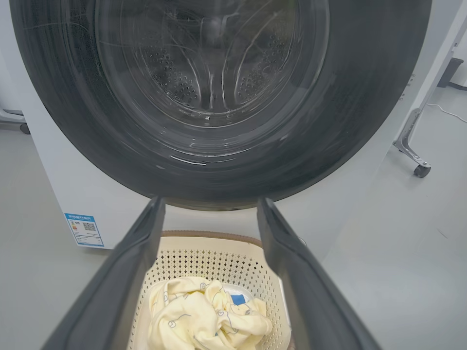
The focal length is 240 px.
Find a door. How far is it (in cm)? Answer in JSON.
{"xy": [93, 122], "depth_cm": 35.3}
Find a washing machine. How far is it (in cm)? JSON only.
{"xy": [69, 194], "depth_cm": 47.0}
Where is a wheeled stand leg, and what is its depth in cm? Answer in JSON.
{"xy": [414, 155], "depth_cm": 98.7}
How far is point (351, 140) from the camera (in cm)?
31.8
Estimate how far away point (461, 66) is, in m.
2.419
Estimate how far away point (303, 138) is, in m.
0.341
